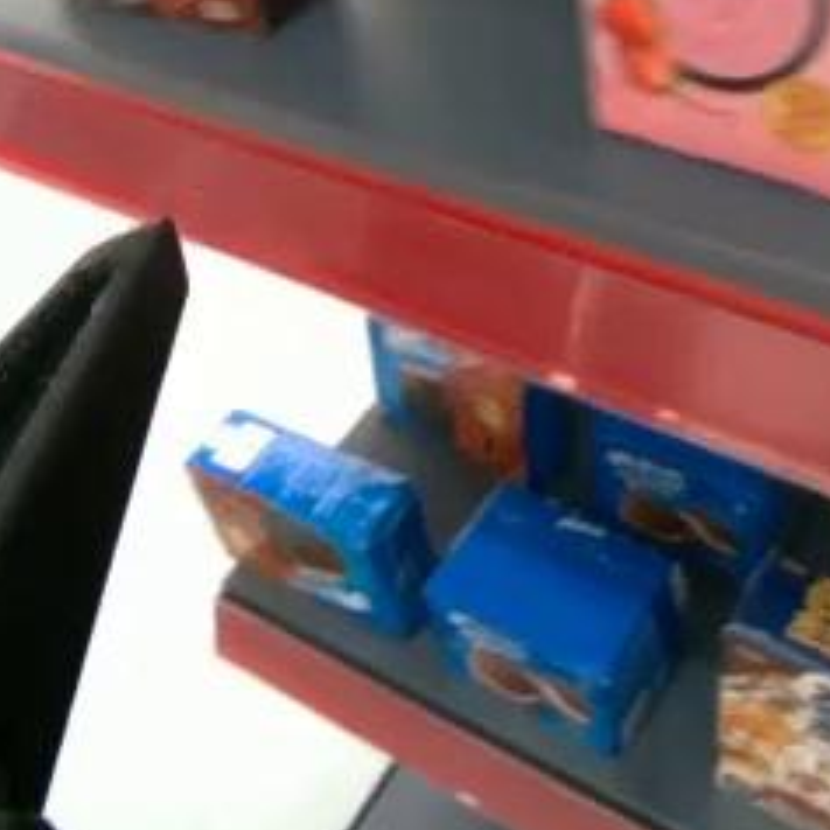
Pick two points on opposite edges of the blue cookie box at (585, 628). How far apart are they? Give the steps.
True span ≈ 12.7 cm
Endpoints: (449, 552), (667, 674)
Span in pixels = sqrt((667 - 449)^2 + (674 - 552)^2) = 250 px
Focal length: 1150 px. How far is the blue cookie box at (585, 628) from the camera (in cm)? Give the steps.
Depth = focal length * true span / span in pixels = 1150 * 12.7 / 250 = 58.4 cm
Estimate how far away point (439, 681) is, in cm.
62.4
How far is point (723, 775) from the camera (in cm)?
56.2
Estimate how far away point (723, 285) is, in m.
0.269
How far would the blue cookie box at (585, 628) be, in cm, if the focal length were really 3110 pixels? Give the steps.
Depth = focal length * true span / span in pixels = 3110 * 12.7 / 250 = 158.0 cm
